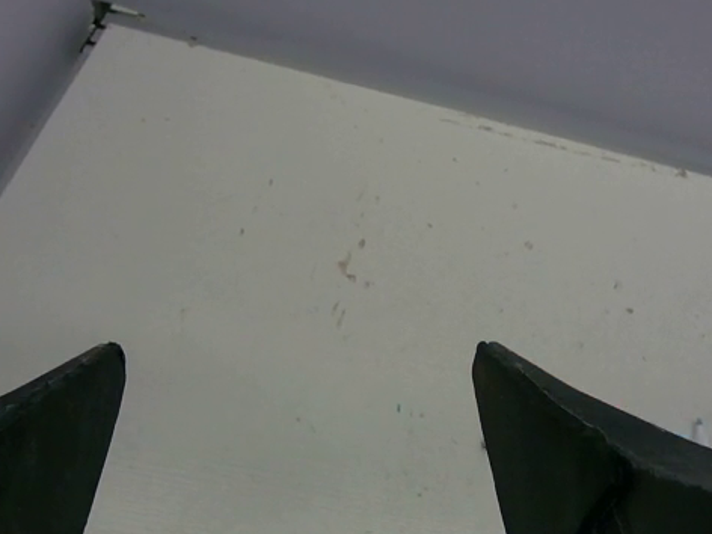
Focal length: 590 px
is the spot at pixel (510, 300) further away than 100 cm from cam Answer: No.
